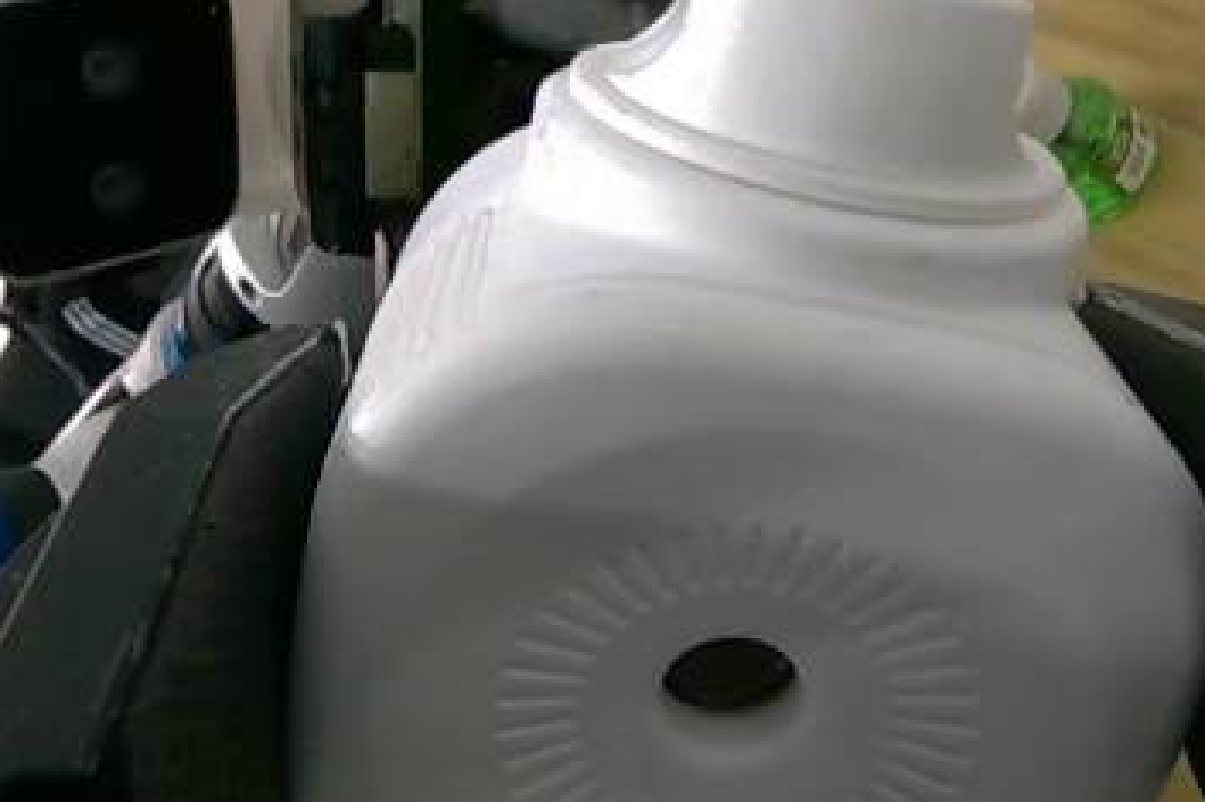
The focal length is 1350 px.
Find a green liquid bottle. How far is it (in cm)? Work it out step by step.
Pixel: (1094, 131)
Edge pixels: (1051, 77), (1138, 195)
Apparent size = sqrt((1138 - 1051)**2 + (195 - 77)**2) = 147 px
Physical size ~ 4.9 cm
Depth = focal length * physical size / apparent size = 1350 * 4.9 / 147 = 45.0 cm
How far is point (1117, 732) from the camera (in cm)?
8.0
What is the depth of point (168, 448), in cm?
7.8
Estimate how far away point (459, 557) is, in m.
0.076
